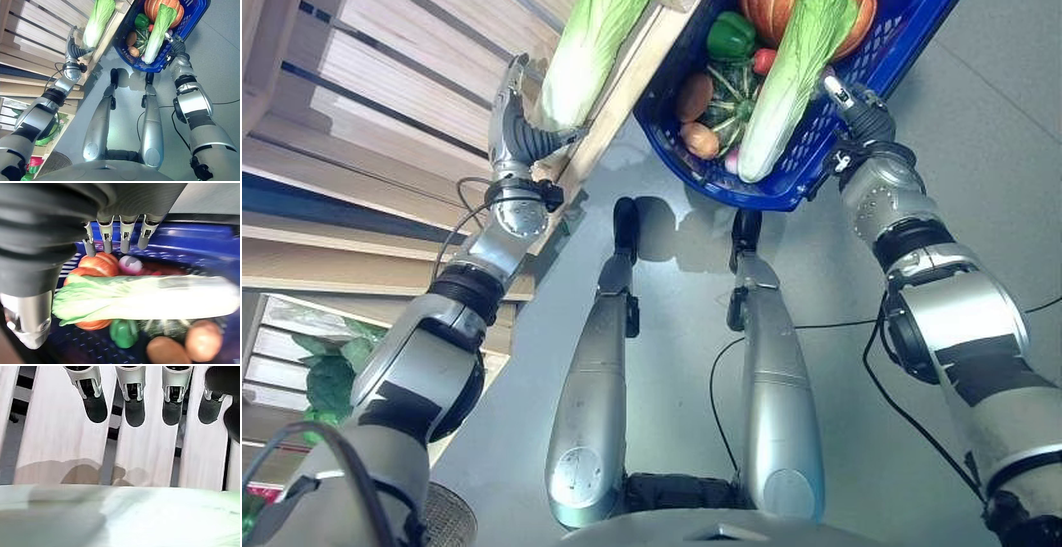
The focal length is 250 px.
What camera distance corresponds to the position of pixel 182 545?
13.8 cm

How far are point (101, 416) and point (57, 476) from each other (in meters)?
0.071

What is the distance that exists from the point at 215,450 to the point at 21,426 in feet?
0.625

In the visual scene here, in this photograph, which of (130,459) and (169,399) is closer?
(169,399)

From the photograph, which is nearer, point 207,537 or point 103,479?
point 207,537

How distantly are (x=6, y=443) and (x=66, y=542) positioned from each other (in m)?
0.108

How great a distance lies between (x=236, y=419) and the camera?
58 millimetres

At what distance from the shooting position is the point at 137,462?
0.774 feet

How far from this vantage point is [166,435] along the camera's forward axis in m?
0.246

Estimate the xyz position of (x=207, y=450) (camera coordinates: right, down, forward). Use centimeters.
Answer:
(9.5, -0.6, 26.4)

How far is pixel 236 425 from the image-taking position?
0.058 metres

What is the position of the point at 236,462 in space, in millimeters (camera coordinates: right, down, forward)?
(136, 7, 279)

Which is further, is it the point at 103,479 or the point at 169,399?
the point at 103,479

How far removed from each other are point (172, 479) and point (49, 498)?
0.152m

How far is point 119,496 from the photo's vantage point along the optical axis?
0.136 meters

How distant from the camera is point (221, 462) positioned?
272 mm

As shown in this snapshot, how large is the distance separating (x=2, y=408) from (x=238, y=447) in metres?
0.237

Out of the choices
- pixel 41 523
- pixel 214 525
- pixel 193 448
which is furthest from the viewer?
pixel 193 448

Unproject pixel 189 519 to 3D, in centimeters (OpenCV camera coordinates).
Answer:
(4.2, 3.8, 14.6)

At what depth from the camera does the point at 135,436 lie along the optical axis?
0.235 m

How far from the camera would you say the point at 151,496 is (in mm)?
142

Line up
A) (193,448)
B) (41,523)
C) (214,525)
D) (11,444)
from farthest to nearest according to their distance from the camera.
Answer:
1. (193,448)
2. (11,444)
3. (214,525)
4. (41,523)

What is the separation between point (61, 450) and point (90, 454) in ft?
0.077
